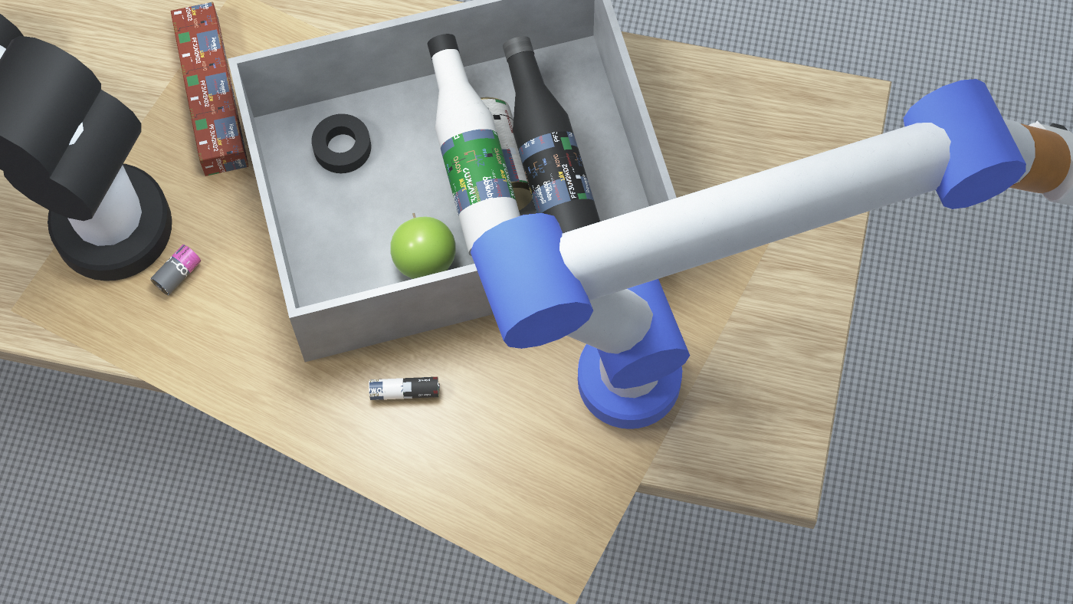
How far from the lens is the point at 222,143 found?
1.997 metres

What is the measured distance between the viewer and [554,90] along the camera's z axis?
2056mm

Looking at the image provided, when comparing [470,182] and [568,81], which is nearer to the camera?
[470,182]

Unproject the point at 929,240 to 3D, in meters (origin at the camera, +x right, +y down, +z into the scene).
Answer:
(0.577, -0.091, 2.761)

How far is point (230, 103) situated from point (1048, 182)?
33.59 inches

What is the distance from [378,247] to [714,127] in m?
0.387

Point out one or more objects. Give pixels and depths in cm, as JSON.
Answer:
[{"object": "battery", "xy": [175, 270], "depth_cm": 195.4}]

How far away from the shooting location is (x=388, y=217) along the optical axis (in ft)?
6.558

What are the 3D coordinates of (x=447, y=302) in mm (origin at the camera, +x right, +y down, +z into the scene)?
(-90, 0, 1897)

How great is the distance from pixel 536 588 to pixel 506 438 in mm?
709

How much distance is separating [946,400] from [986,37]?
0.603 meters

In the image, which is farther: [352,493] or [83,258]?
[352,493]

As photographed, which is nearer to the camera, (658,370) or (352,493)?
(658,370)

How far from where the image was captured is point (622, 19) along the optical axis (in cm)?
291.3

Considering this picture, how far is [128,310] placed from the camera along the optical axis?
6.444 feet

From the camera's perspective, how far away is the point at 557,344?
6.376ft

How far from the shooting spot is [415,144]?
2.032 meters

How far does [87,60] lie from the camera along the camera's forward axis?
208.1cm
